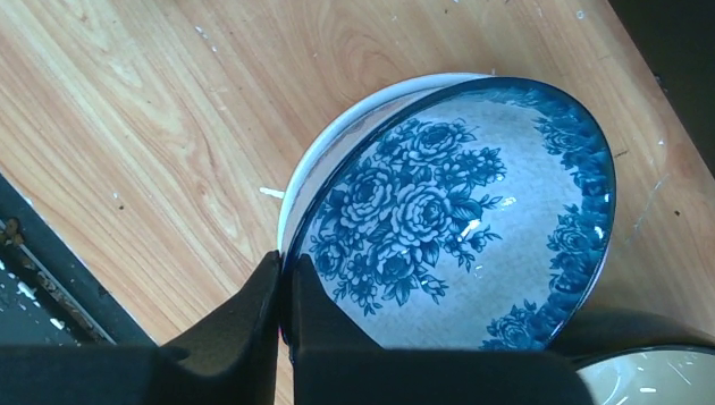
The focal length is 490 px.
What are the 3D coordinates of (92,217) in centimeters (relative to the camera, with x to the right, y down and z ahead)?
(-12.7, 0.7, 22.2)

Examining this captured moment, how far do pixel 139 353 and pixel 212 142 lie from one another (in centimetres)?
19.2

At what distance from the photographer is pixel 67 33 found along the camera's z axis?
194 mm

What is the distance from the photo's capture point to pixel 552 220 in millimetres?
187

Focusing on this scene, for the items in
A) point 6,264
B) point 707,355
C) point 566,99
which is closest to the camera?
point 566,99

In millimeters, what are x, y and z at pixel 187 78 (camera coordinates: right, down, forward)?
(-74, -54, 205)

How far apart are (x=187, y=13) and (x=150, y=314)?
0.489ft

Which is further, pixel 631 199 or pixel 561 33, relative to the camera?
pixel 631 199

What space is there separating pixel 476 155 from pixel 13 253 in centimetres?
23.0

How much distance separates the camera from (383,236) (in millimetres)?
194

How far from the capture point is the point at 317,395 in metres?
0.03

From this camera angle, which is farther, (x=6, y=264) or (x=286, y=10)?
(x=6, y=264)

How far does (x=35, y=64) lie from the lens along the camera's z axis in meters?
0.20

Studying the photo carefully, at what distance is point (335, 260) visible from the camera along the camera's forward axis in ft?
0.60

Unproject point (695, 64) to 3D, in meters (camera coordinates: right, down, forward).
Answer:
(0.108, -0.045, 0.167)

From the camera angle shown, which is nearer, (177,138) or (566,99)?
(566,99)

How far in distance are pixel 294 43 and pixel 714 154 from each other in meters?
0.17

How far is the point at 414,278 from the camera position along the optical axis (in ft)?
0.66

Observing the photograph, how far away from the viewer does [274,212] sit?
228 millimetres

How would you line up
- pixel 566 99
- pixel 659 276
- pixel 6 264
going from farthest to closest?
pixel 659 276
pixel 6 264
pixel 566 99

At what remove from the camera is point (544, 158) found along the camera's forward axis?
173mm

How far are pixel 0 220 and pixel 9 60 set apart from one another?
8.5 cm

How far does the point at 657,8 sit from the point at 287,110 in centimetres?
13.6
